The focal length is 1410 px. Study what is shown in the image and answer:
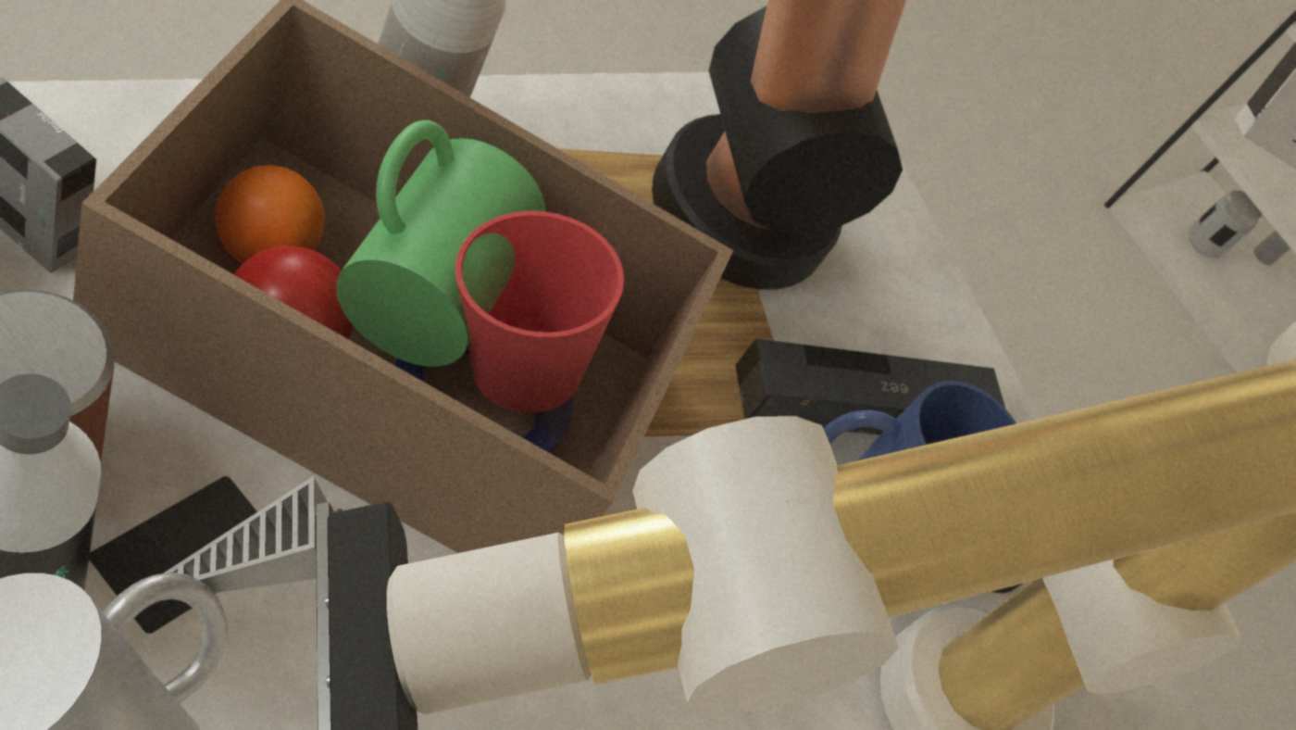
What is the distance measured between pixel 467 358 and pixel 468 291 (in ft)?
0.404

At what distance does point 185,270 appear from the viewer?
70.3cm

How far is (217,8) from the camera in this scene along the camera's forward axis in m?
1.993

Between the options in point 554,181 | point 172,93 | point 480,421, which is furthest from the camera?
point 172,93

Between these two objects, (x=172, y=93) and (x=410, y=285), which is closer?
(x=410, y=285)

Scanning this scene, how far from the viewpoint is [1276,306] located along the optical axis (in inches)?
99.05

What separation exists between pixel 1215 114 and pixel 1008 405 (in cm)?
156.4

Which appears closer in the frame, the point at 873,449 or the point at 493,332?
the point at 493,332

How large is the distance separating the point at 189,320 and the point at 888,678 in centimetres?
45.1

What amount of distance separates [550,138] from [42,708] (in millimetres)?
612

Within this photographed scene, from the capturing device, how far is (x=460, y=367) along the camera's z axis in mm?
868

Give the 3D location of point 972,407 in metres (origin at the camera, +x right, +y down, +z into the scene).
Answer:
(0.202, 0.026, 0.880)

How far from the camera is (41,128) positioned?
29.65 inches

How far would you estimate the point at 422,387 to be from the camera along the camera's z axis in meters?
0.709

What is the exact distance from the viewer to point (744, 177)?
91.9 centimetres

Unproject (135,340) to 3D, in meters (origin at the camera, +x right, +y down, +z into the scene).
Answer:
(-0.277, -0.013, 0.765)

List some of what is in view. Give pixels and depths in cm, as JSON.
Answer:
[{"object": "box", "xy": [841, 382], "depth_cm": 93.5}]

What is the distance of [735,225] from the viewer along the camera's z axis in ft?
3.207
